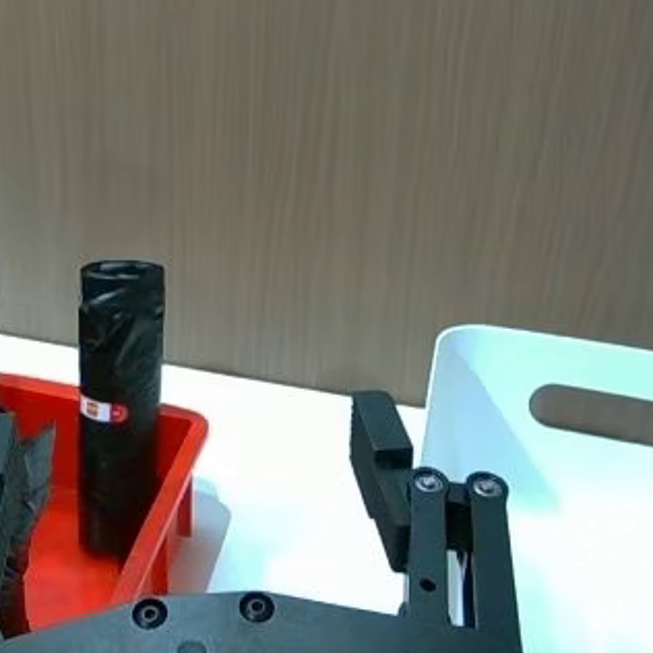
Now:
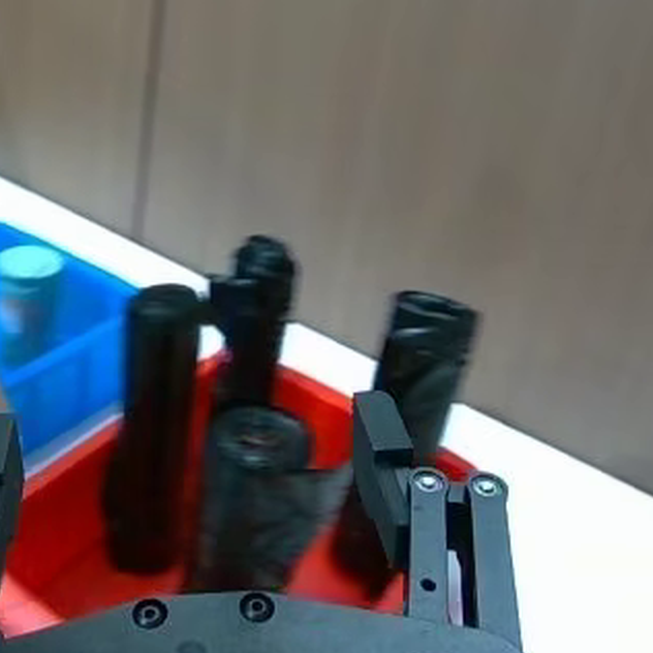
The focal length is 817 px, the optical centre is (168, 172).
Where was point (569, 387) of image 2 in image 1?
[271, 323]
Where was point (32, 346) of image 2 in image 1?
out of view
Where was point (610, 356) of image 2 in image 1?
[296, 285]
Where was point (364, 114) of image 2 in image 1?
[34, 113]
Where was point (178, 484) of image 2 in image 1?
out of view
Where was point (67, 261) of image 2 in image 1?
out of view
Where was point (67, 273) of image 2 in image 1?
out of view
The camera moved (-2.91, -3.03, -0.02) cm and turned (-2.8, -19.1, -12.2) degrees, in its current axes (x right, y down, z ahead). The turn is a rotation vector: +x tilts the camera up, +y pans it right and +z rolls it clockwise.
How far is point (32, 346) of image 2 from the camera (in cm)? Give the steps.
Same point in image 1: out of view, so can't triangulate
Estimated depth ≈ 58.9 cm
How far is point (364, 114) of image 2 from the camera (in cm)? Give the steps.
Same point in image 1: (34, 113)
Lens distortion: small
With the camera's turn undone = (34, 113) rotated by (2.8, 19.1, 12.2) degrees = (327, 74)
Shift in y = 74 - 114 = -40 px
Pixels from centre = 74 - 172 = -98 px
Depth = (focal length * move down - pixels from centre * move ahead) / shift = (817 * (-3.03) - (-98) * (-0.02)) / (-40) = (-2475.51 - 1.96) / (-40) = -2477.47 / (-40) = 61.9 cm
